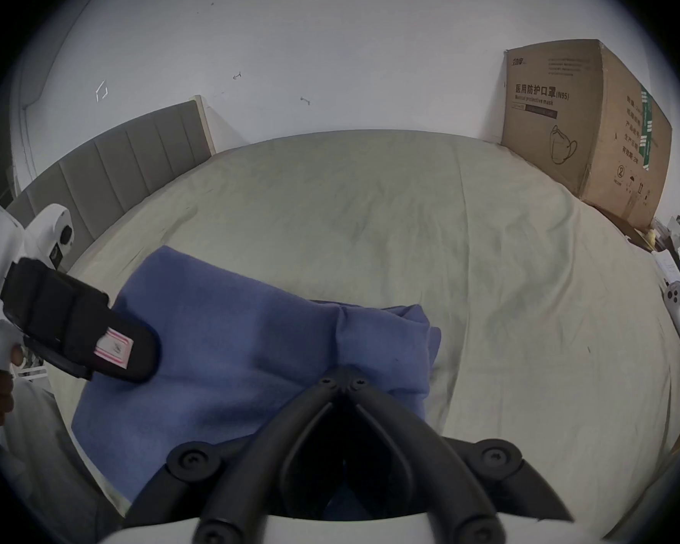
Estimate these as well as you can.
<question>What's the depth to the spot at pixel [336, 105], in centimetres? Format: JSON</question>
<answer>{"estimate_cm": 80.9}</answer>
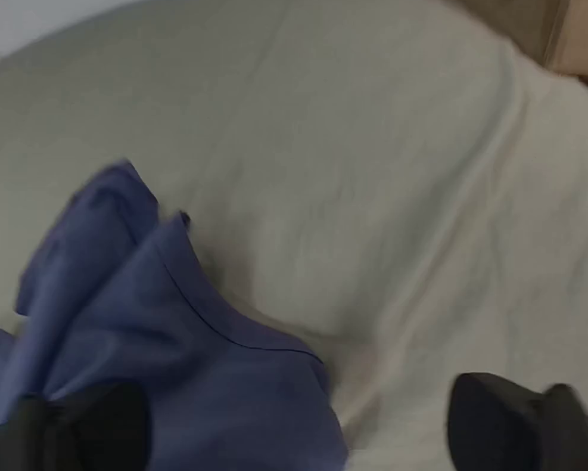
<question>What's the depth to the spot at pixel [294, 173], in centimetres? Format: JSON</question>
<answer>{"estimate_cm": 25.1}</answer>
